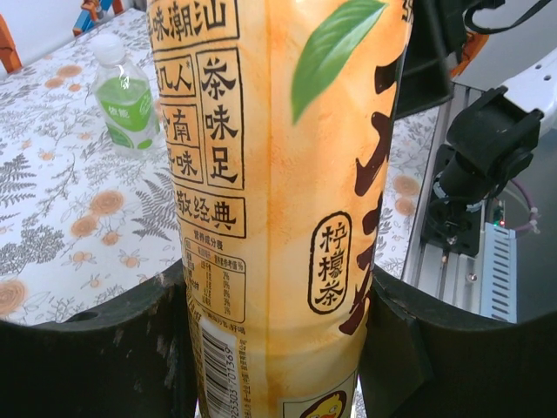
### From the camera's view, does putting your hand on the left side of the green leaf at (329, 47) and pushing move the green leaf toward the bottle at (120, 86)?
no

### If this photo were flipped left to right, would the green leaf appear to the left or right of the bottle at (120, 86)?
left

